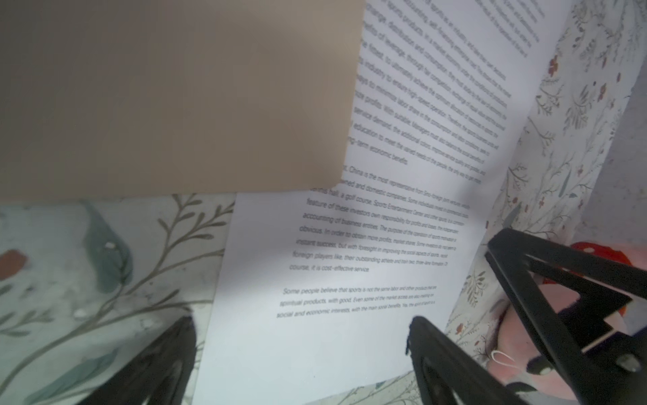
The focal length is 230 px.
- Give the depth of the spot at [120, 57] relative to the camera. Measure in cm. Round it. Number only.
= 6
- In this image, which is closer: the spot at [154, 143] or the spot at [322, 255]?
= spot at [154, 143]
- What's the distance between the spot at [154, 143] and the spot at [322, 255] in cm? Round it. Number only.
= 9
